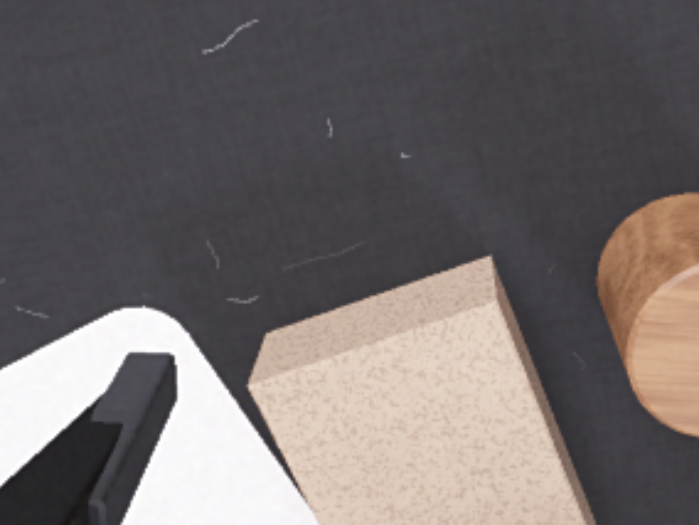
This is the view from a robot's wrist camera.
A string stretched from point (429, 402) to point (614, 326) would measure 0.046 m.
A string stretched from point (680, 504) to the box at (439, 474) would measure 0.079 m.
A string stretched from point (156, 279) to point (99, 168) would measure 0.032 m.
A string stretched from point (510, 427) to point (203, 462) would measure 0.091 m.
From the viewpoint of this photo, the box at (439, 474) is 0.229 m away.
